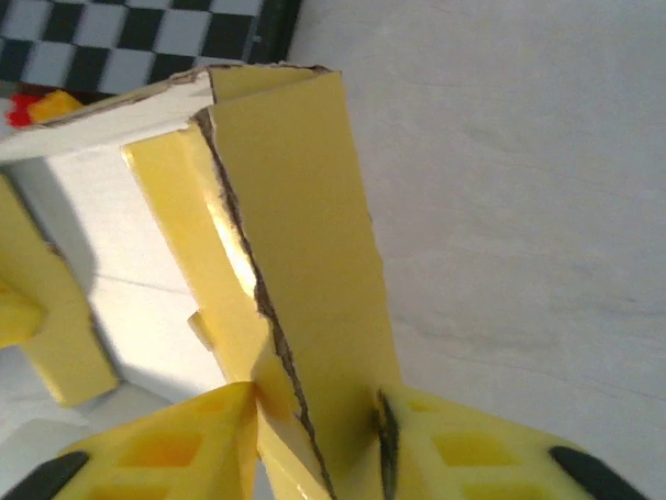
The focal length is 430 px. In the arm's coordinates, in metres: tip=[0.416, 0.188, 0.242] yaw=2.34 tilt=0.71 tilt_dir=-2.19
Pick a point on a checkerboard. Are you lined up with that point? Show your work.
Checkerboard: at (108, 35)
Going straight down, the gripper lands at: (316, 406)
Offset right in the image ≈ -0.203 m
Offset up in the image ≈ 0.270 m
Image right, in the arm's axes = (cos(yaw), sin(yaw)) = (cos(2.34), sin(2.34)) = (-0.696, 0.718)
Image up, in the arm's axes = (-sin(yaw), cos(yaw)) = (-0.718, -0.696)
Move = offset right * image right + offset up * image up = -0.203 * (-0.696, 0.718) + 0.270 * (-0.718, -0.696) = (-0.053, -0.334) m
Target = tip + move = (0.416, 0.188) + (-0.053, -0.334) = (0.363, -0.146) m
Length of the move = sqrt((-0.053)^2 + (-0.334)^2) = 0.338 m
Lined up (within 0.02 m)? 0.338 >= 0.02, so no
